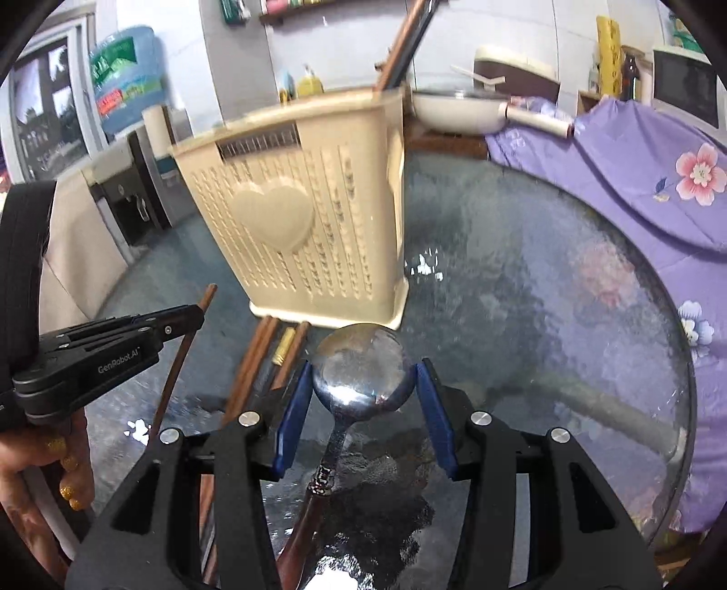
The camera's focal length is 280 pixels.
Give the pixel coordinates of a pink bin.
No pink bin visible.
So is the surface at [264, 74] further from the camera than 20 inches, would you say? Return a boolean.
True
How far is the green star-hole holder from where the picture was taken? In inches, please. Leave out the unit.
Can't see any green star-hole holder.
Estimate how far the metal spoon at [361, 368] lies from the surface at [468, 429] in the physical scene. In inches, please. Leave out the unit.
2.1
